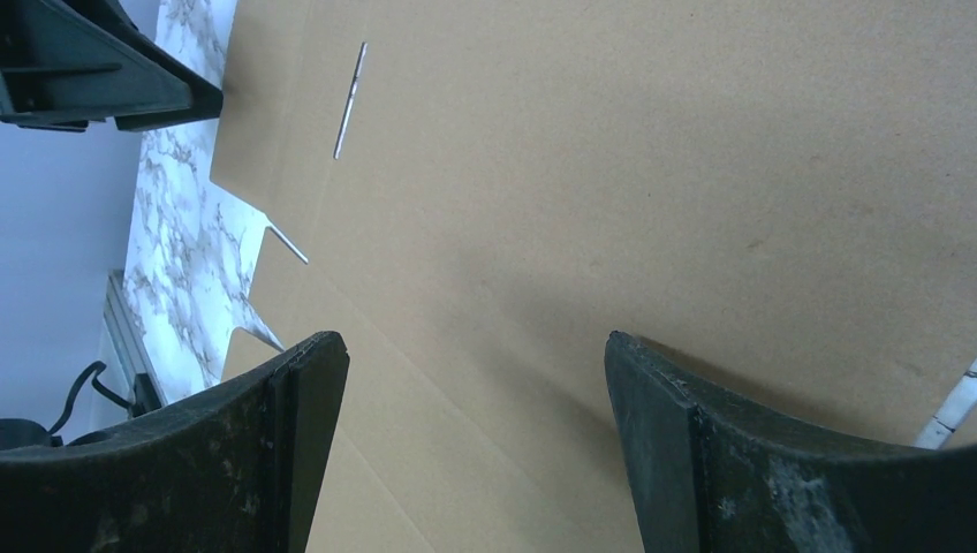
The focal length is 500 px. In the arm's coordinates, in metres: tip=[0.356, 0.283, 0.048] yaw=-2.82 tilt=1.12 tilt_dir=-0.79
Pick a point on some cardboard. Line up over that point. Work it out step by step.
Cardboard: pixel (673, 172)
Going straight down, the gripper lands at: (542, 338)
Error right in the image ≈ 0.049 m
Error up in the image ≈ 0.048 m
Image right, in the arm's axes = (cos(yaw), sin(yaw)) = (cos(-2.82), sin(-2.82)) = (-0.949, -0.316)
Image up, in the arm's axes = (-sin(yaw), cos(yaw)) = (0.316, -0.949)
Move = error right × image right + error up × image up = 0.049 × (-0.949, -0.316) + 0.048 × (0.316, -0.949) = (-0.031, -0.061) m
New position = tip + move = (0.356, 0.283) + (-0.031, -0.061) = (0.325, 0.222) m
Length of the move = √((-0.031)² + (-0.061)²) = 0.068 m
Lined up before the move (within 0.02 m)? 0.068 ≥ 0.02, so no
